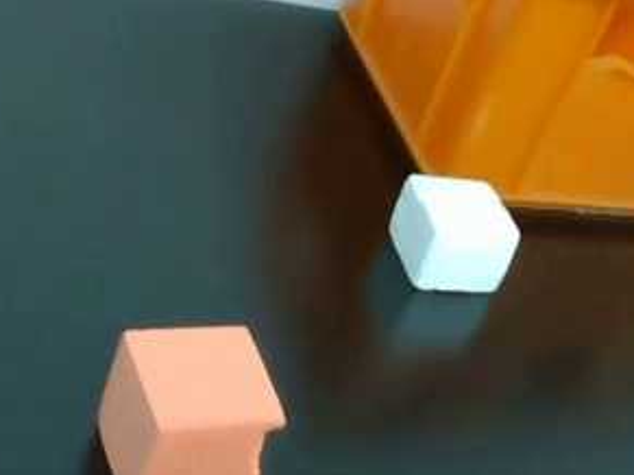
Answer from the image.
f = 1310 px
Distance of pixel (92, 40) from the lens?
~548 millimetres
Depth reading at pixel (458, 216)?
~482 millimetres
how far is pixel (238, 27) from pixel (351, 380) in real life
~219 millimetres
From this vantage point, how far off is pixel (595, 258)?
~543 millimetres
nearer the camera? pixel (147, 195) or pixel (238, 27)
pixel (147, 195)
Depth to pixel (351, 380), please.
~435 millimetres
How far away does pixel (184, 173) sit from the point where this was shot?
~496 millimetres
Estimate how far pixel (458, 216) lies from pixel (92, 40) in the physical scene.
~173 millimetres
